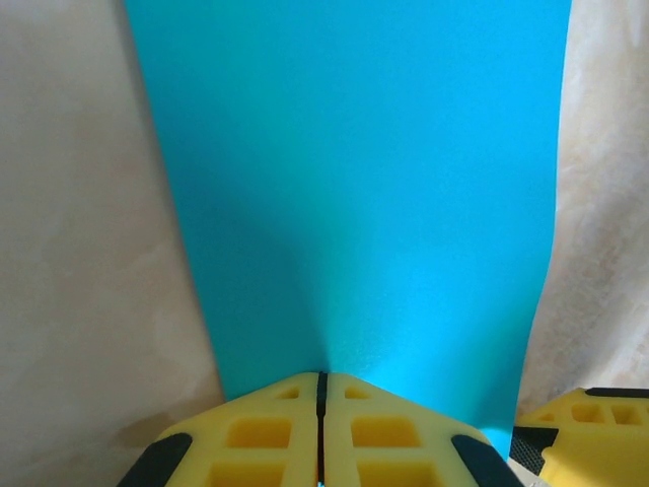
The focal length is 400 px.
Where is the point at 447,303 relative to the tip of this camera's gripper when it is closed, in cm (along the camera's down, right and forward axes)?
(-1.9, 3.4, 1.5)

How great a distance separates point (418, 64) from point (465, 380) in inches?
3.88

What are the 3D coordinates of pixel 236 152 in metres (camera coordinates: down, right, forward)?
(-0.015, -0.013, 0.064)

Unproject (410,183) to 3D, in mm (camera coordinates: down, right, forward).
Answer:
(-14, 20, 86)

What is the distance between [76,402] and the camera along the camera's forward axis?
6.5 cm

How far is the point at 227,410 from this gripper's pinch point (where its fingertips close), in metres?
0.028

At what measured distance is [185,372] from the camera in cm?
7.4

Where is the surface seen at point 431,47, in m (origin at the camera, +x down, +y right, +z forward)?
(-0.038, 0.022, 0.076)

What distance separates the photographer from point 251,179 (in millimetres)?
66

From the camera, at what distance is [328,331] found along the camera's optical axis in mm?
88

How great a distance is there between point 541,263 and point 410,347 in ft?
0.188

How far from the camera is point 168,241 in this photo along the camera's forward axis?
0.208ft

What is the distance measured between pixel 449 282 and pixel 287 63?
70mm

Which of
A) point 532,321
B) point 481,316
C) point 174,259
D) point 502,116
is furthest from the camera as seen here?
point 532,321

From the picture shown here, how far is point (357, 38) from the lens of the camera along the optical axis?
0.067m

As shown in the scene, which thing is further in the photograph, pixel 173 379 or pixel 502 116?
pixel 502 116

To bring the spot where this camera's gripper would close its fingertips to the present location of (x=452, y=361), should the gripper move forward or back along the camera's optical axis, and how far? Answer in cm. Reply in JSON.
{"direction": "forward", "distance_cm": 2.6}

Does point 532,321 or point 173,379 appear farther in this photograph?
point 532,321

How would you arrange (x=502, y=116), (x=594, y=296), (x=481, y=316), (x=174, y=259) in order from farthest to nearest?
(x=594, y=296), (x=481, y=316), (x=502, y=116), (x=174, y=259)

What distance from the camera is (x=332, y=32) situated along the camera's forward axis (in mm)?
65

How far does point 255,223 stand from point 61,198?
0.029m

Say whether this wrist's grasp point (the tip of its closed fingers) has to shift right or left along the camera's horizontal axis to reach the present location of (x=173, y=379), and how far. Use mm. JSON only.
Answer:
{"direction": "left", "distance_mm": 27}

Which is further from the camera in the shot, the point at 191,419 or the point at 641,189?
the point at 641,189

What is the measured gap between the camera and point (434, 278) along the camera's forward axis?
0.333 ft

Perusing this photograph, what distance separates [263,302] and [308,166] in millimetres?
27

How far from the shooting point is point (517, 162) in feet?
0.339

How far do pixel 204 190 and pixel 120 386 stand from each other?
0.121 feet
